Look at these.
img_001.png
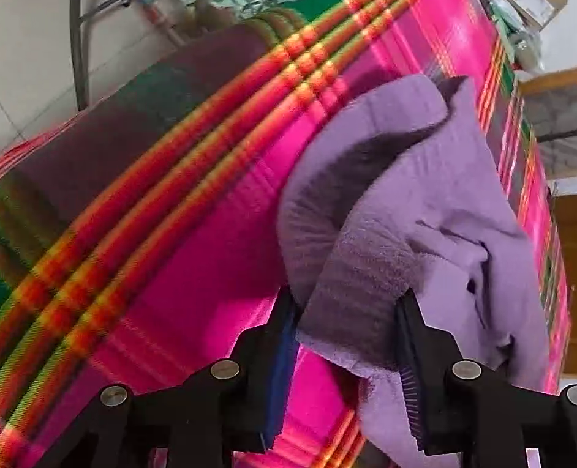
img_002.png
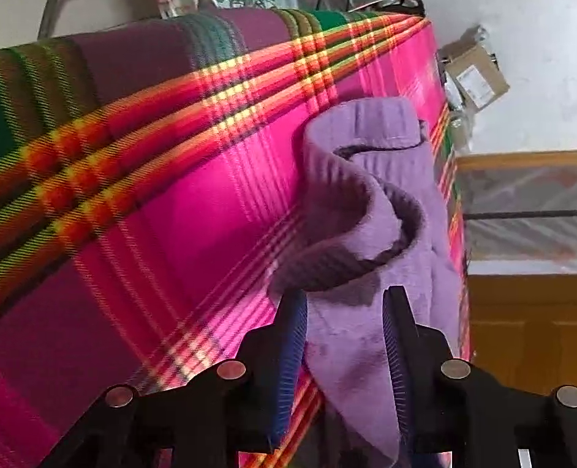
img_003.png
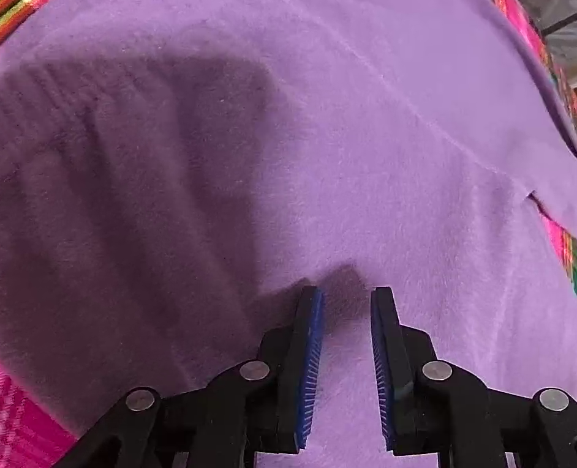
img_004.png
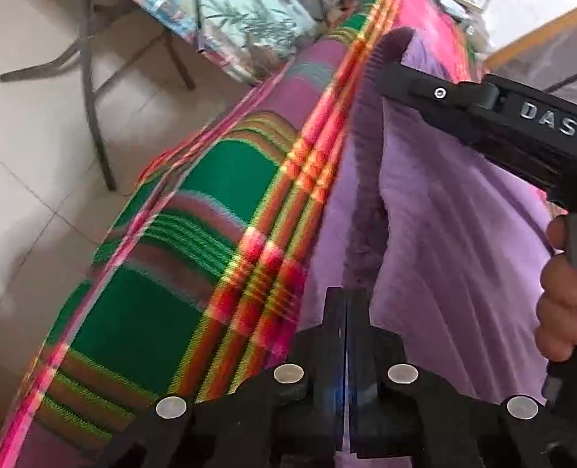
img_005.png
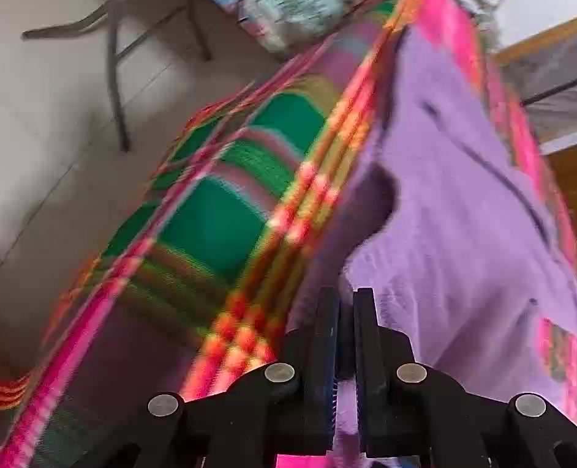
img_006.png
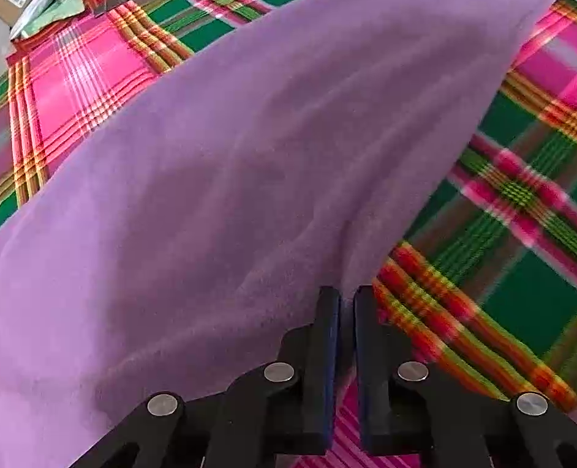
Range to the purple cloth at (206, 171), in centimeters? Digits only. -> 17.0
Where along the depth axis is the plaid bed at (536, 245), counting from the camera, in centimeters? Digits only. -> 14.0
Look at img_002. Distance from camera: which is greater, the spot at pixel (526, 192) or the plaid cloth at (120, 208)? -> spot at pixel (526, 192)
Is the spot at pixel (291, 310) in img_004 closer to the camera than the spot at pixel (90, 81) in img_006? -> yes
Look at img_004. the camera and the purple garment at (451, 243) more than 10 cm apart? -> yes
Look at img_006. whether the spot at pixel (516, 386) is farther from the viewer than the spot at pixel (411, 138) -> no
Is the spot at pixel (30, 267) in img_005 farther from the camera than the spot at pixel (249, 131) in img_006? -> yes
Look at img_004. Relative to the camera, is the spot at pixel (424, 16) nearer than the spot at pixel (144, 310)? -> no
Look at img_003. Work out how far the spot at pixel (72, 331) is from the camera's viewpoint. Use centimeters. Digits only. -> 8.6
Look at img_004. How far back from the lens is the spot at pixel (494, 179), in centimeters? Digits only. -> 22.3
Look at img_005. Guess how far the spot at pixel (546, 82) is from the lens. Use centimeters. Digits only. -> 145.9
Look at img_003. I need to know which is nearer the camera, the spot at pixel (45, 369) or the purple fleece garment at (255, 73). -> spot at pixel (45, 369)
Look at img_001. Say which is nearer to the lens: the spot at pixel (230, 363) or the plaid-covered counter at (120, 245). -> spot at pixel (230, 363)
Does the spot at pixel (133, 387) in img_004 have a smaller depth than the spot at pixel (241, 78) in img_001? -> yes
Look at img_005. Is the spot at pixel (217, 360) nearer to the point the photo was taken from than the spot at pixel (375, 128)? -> yes
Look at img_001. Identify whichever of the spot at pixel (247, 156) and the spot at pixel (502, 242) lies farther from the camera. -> spot at pixel (502, 242)
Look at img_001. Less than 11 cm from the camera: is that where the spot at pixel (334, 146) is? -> no
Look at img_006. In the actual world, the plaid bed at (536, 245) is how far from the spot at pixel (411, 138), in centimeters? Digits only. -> 7.6
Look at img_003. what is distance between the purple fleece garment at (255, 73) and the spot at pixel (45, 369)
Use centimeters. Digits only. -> 10.9
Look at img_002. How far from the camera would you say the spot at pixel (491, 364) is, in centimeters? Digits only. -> 137.3
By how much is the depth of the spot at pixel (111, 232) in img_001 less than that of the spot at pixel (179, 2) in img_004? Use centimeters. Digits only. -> 20.9
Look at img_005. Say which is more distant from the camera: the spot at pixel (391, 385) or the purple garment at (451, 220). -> purple garment at (451, 220)
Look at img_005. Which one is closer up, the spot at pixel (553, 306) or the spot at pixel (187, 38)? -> spot at pixel (553, 306)
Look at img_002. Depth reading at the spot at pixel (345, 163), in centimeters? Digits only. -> 17.0
